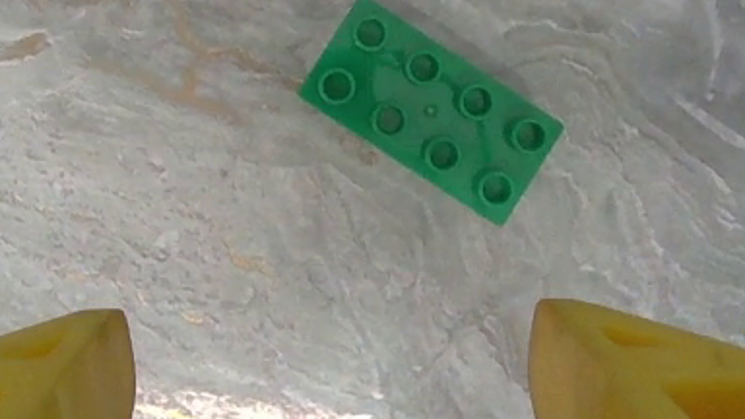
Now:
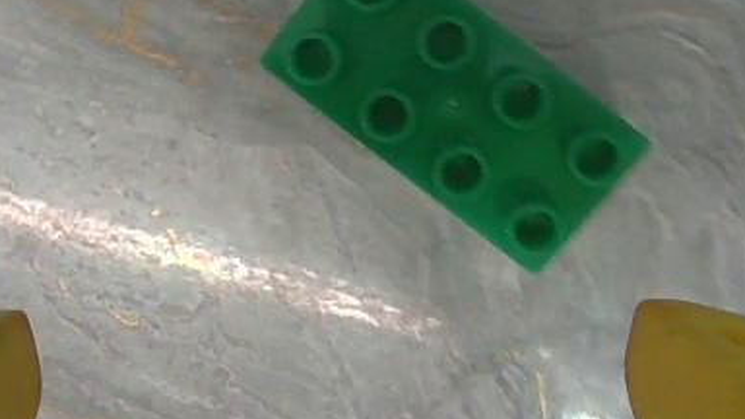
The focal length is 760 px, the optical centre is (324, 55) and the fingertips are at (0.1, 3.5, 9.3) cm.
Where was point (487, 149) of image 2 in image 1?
[458, 137]
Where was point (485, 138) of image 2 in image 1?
[456, 130]
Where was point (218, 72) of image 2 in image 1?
[257, 115]
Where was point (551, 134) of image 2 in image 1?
[500, 124]
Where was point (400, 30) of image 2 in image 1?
[394, 62]
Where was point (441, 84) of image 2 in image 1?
[424, 96]
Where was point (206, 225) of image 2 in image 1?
[253, 234]
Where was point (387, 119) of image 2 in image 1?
[389, 122]
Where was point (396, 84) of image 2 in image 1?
[394, 98]
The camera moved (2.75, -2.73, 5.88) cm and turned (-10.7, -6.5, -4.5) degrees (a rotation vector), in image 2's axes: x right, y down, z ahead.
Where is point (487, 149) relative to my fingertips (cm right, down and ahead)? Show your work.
Match in image 1: (458, 137)
Lens distortion: small
Corrected for the turn = (458, 137) rotated by (10.7, 6.5, 4.5) degrees = (547, 9)
Disparity in y = 9 - 149 = -140 px
Pixels from centre = 9 - 55 = -46 px
Depth = (focal length * move down - pixels from centre * move ahead) / disparity = (760 * (-2.73) - (-46) * 5.88) / (-140) = (-2074.8 - (-270.48)) / (-140) = -1804.32 / (-140) = 12.9 cm
Right of the camera = (x - centre x) * depth / focal length = (487 - 324) * 12.9 / 760 = 2.8 cm
Down from the camera = (y - centre y) * depth / focal length = (149 - 55) * 12.9 / 760 = 1.6 cm
Offset = (right, down, depth) - fingertips = (2.8, 1.6, 12.9) - (0.1, 3.5, 9.3) = (2.7, -1.9, 3.6) cm
Is that point where the fingertips would close? no
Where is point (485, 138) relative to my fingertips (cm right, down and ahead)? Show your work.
Match in image 1: (456, 130)
Lens distortion: small
Corrected for the turn = (456, 130) rotated by (10.7, 6.5, 4.5) degrees = (546, 2)
Disparity in y = 2 - 138 = -136 px
Pixels from centre = 2 - 55 = -53 px
Depth = (focal length * move down - pixels from centre * move ahead) / disparity = (760 * (-2.73) - (-53) * 5.88) / (-136) = (-2074.8 - (-311.64)) / (-136) = -1763.16 / (-136) = 13.0 cm
Right of the camera = (x - centre x) * depth / focal length = (485 - 324) * 13.0 / 760 = 2.8 cm
Down from the camera = (y - centre y) * depth / focal length = (138 - 55) * 13.0 / 760 = 1.4 cm
Offset = (right, down, depth) - fingertips = (2.8, 1.4, 13.0) - (0.1, 3.5, 9.3) = (2.7, -2.1, 3.7) cm
Is that point where the fingertips would close? no
